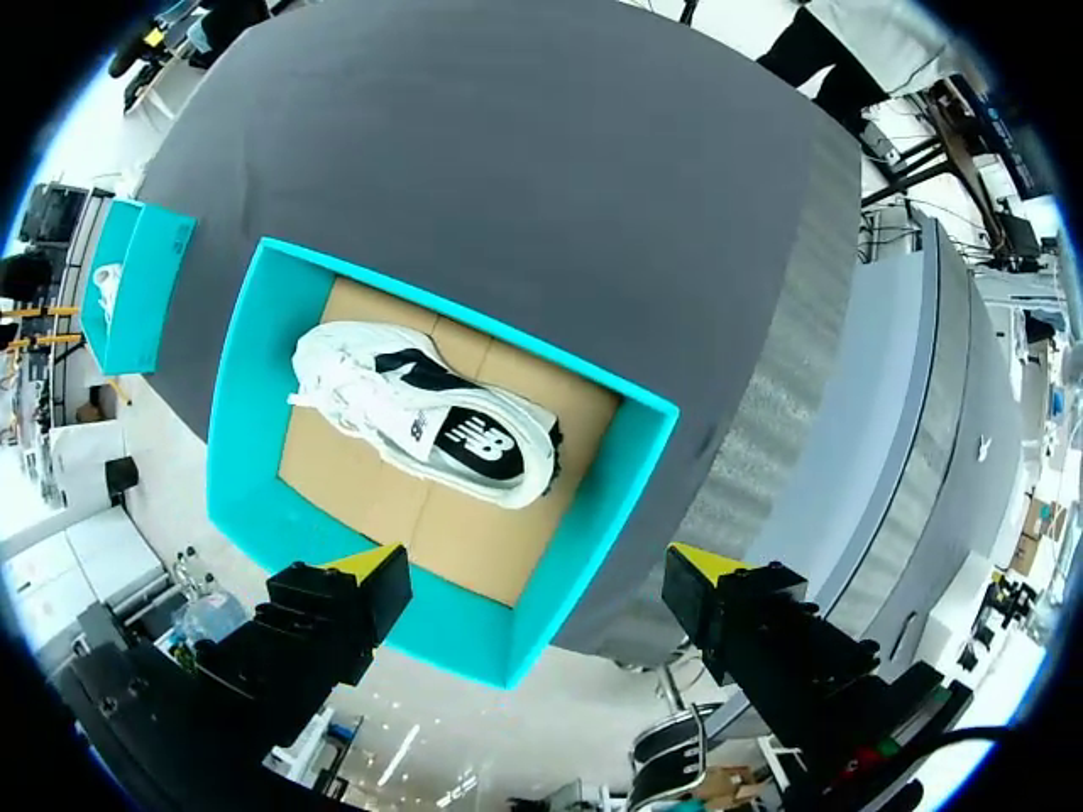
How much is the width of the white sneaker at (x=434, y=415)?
~3.6 inches
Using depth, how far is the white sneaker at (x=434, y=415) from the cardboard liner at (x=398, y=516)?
~7.1 inches
